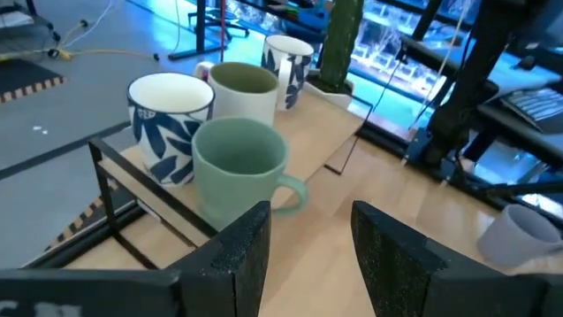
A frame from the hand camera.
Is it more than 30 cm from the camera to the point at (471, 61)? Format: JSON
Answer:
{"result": true}
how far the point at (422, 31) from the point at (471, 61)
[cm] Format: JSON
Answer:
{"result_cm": 77.9}
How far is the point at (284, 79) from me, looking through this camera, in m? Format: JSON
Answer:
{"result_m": 0.439}
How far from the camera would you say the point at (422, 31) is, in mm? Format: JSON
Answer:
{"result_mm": 1216}
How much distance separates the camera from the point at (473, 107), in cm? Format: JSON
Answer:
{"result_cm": 62.3}
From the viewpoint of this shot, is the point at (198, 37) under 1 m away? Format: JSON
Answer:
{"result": false}
